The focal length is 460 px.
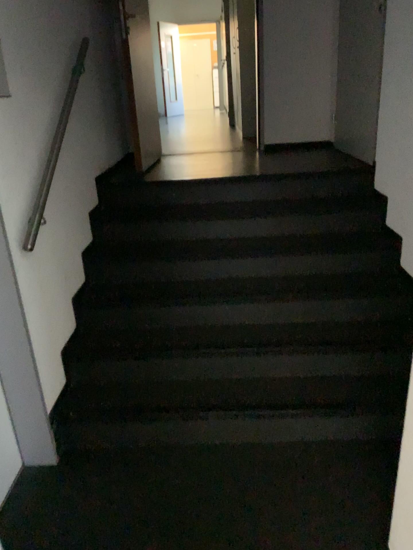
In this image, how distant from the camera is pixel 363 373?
90.1 inches

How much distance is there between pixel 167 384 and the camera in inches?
90.7

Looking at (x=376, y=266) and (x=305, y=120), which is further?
(x=305, y=120)

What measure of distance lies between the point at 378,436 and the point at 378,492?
296mm

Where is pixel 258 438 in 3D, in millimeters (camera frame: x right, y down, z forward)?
(247, 796, 2164)

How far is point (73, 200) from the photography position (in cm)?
262

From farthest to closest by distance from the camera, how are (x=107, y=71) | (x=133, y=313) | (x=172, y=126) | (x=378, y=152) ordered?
(x=172, y=126) → (x=107, y=71) → (x=378, y=152) → (x=133, y=313)

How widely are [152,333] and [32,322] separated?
693 mm

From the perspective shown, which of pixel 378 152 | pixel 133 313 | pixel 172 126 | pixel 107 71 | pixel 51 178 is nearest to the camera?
pixel 51 178

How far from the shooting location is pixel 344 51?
3.43 meters

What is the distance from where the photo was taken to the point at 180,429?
7.20 ft

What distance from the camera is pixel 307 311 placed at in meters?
2.54

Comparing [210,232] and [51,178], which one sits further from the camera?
[210,232]

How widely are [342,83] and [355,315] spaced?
197 cm

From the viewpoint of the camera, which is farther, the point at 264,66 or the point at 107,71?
the point at 264,66

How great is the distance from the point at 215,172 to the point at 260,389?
176 centimetres

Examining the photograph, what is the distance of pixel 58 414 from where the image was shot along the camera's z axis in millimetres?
2148

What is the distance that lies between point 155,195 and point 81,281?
80cm

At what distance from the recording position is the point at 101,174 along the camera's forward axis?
3297 millimetres

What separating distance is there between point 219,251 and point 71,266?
872 millimetres

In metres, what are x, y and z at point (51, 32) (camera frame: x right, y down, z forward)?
(-0.78, -1.20, 2.33)

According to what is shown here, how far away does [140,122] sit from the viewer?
3.74m

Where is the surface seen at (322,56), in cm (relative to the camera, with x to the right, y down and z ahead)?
(99, -181, 392)
